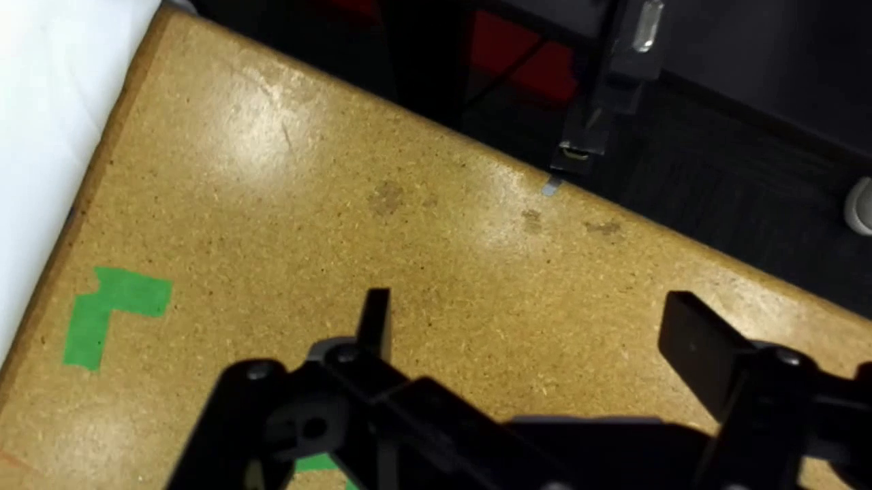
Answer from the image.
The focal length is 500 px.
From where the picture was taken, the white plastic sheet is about 11.2 inches away.
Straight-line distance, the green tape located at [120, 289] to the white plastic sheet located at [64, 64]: 5.2 inches.
